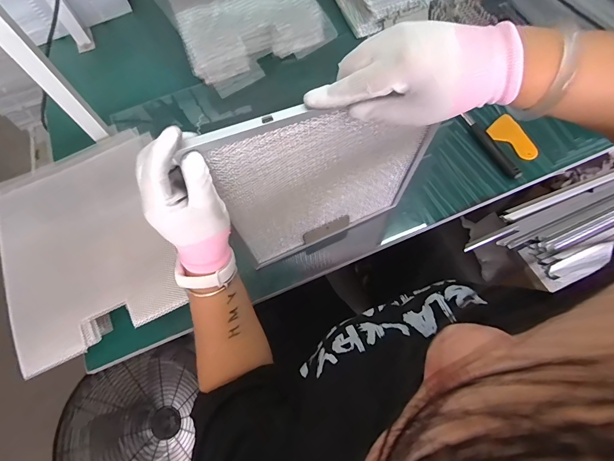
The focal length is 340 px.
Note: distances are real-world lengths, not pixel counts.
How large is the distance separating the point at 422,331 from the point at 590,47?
0.271 meters

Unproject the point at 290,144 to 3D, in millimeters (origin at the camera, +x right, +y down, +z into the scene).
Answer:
(-17, -86, 342)

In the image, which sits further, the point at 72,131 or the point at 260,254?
the point at 72,131

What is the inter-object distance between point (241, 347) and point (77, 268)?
1.190ft

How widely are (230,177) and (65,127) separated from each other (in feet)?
1.967

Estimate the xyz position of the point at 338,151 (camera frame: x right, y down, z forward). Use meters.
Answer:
(0.035, -0.089, 0.380)

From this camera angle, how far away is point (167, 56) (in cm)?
93.9

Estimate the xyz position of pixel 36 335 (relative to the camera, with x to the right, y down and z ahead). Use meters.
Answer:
(-0.410, 0.159, 0.516)

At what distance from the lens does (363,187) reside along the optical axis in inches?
20.42

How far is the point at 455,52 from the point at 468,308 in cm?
22.1

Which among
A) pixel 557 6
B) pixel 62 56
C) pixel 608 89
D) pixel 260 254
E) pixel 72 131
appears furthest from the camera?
pixel 62 56

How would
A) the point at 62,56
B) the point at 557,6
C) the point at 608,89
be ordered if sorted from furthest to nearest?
1. the point at 62,56
2. the point at 557,6
3. the point at 608,89

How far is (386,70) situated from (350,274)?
1003 millimetres

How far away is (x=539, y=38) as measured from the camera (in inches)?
10.30

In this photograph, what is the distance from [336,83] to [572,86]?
0.184m

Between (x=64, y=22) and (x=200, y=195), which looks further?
(x=64, y=22)

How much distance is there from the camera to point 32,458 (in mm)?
1274

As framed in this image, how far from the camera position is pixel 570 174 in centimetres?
109.6

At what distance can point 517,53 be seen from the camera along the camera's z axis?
0.255 m

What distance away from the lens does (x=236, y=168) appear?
0.346m

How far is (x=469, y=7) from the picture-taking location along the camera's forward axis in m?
0.729

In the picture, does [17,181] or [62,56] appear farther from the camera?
[62,56]

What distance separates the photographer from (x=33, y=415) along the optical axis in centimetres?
134.6
